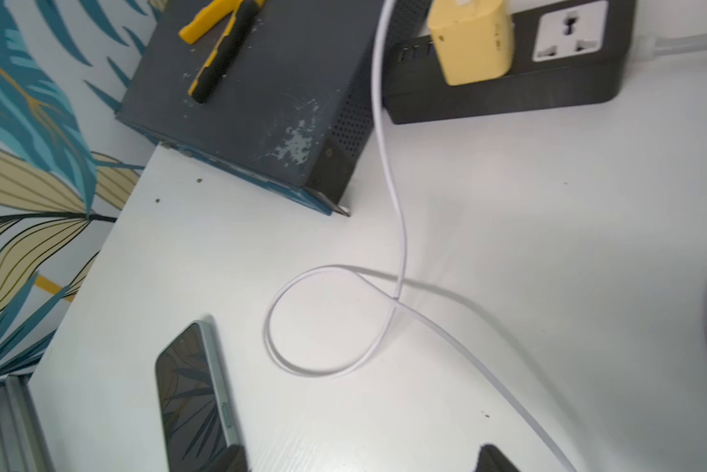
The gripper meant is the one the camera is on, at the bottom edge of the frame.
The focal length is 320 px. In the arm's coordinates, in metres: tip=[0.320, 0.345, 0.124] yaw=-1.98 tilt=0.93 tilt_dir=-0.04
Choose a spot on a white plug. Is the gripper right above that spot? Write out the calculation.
White plug: at (570, 29)
Spot straight below the gripper: (444, 440)
Error right in the image ~ 0.104 m
Error up in the image ~ 0.215 m
Image right, in the arm's axes = (cos(yaw), sin(yaw)) = (cos(-1.98), sin(-1.98)) = (-0.398, -0.917)
Image up, in the arm's axes = (-sin(yaw), cos(yaw)) = (0.917, -0.398)
Move = error right * image right + error up * image up = 0.104 * (-0.398, -0.917) + 0.215 * (0.917, -0.398) = (0.156, -0.181) m
Goal = tip + move = (0.320, 0.345) + (0.156, -0.181) = (0.476, 0.164) m
Length of the move = sqrt(0.156**2 + (-0.181)**2) = 0.239 m
Lined up (within 0.02 m)? 0.239 >= 0.02, so no
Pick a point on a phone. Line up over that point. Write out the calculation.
Phone: at (198, 418)
Spot straight below the gripper: (444, 440)
Error right in the image ~ -0.207 m
Error up in the image ~ 0.009 m
Image right, in the arm's axes = (cos(yaw), sin(yaw)) = (cos(-1.98), sin(-1.98)) = (-0.398, -0.917)
Image up, in the arm's axes = (-sin(yaw), cos(yaw)) = (0.917, -0.398)
Move = error right * image right + error up * image up = -0.207 * (-0.398, -0.917) + 0.009 * (0.917, -0.398) = (0.091, 0.186) m
Goal = tip + move = (0.320, 0.345) + (0.091, 0.186) = (0.411, 0.531) m
Length of the move = sqrt(0.091**2 + 0.186**2) = 0.207 m
Already lined up (within 0.02 m)? 0.207 >= 0.02, so no
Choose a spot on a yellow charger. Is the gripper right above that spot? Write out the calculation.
Yellow charger: at (469, 25)
Spot straight below the gripper: (444, 440)
Error right in the image ~ 0.049 m
Error up in the image ~ 0.204 m
Image right, in the arm's axes = (cos(yaw), sin(yaw)) = (cos(-1.98), sin(-1.98)) = (-0.398, -0.917)
Image up, in the arm's axes = (-sin(yaw), cos(yaw)) = (0.917, -0.398)
Move = error right * image right + error up * image up = 0.049 * (-0.398, -0.917) + 0.204 * (0.917, -0.398) = (0.168, -0.126) m
Goal = tip + move = (0.320, 0.345) + (0.168, -0.126) = (0.488, 0.219) m
Length of the move = sqrt(0.168**2 + (-0.126)**2) = 0.210 m
Lined up (within 0.02 m)? 0.210 >= 0.02, so no
